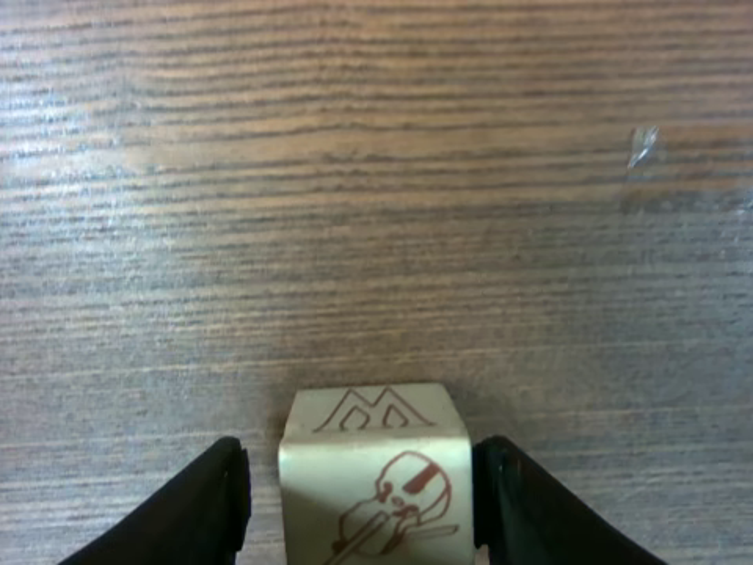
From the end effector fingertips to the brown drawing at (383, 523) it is 1.5 centimetres.
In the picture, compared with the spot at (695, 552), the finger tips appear higher.
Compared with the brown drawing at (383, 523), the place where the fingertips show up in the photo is higher.
